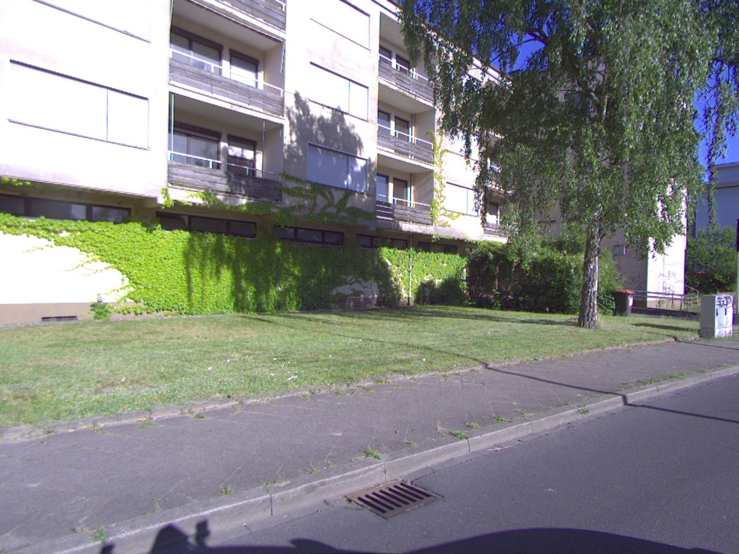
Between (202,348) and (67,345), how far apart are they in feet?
7.86

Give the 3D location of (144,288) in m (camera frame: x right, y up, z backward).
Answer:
(-6.70, -0.34, -13.42)

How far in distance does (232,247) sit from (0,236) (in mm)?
6189

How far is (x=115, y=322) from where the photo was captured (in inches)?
435

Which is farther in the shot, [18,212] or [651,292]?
[651,292]

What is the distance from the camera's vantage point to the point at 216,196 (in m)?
13.7

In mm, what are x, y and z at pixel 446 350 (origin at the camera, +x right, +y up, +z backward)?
(1380, -1264, -8186)

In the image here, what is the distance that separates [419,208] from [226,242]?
9.32 metres

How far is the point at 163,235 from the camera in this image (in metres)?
13.8

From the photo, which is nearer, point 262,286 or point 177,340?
point 177,340

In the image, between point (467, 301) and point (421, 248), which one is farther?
point (421, 248)

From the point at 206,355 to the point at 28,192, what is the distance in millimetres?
8259

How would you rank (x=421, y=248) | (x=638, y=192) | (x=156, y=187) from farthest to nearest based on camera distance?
(x=421, y=248)
(x=156, y=187)
(x=638, y=192)

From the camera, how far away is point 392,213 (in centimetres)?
1955

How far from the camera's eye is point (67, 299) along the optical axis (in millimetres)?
12112

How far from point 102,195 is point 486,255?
47.5 ft

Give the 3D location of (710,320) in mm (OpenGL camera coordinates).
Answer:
(9261, -1135, -12474)

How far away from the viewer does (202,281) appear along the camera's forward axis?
14683mm

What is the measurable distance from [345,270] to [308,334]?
9.65 m

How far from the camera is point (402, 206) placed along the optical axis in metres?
19.9

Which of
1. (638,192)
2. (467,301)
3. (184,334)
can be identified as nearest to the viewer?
(184,334)

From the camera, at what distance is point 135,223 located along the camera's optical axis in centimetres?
1320

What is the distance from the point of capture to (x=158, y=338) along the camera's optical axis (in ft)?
28.1
